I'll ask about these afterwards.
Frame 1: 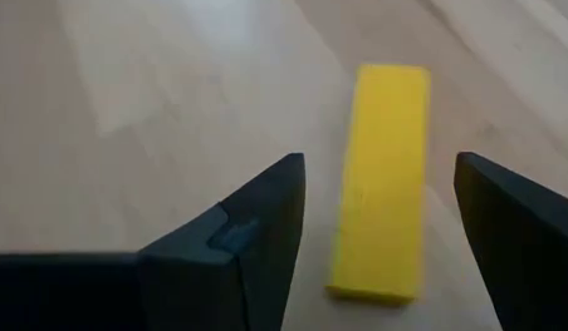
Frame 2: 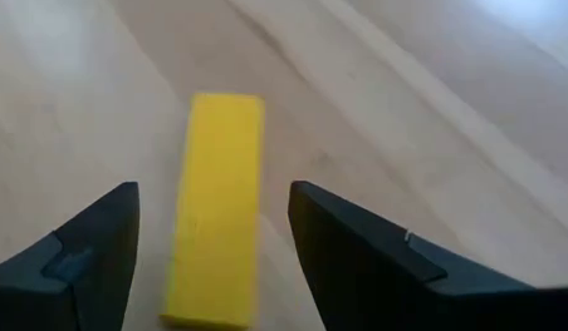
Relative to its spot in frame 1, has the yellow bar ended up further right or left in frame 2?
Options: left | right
left
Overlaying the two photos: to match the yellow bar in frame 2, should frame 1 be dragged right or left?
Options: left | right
left
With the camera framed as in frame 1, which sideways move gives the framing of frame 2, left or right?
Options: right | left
right
